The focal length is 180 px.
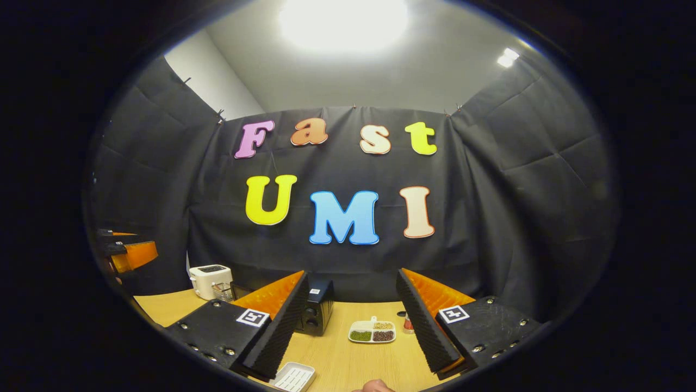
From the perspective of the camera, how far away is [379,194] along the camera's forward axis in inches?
34.15

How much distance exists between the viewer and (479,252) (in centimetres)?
68.4

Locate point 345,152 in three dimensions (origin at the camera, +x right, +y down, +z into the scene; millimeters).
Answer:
(-30, -296, 944)

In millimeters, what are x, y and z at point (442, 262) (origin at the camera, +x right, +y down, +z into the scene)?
(464, 361, 743)

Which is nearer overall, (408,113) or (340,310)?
(340,310)

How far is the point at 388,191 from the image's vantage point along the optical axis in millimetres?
870

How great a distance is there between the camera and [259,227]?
84.9 centimetres

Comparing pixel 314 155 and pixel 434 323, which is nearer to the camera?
pixel 434 323

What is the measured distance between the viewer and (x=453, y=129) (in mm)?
969

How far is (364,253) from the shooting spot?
2.614 ft

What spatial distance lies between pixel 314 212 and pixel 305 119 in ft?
2.31

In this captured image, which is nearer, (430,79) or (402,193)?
(402,193)

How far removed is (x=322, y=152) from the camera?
3.120 ft

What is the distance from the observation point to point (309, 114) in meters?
1.04

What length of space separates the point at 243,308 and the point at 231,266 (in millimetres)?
1039

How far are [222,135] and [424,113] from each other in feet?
4.93

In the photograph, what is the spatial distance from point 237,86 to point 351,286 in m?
2.72

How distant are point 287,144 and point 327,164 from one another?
1.024 feet

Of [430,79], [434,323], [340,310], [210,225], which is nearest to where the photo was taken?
[434,323]

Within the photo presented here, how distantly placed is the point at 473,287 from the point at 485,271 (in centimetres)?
14.5

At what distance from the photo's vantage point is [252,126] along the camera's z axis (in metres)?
0.99

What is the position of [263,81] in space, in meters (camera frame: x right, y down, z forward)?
(-1.157, -1.795, 1.616)

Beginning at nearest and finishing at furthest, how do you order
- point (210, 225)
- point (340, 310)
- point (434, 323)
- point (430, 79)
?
point (434, 323)
point (340, 310)
point (210, 225)
point (430, 79)
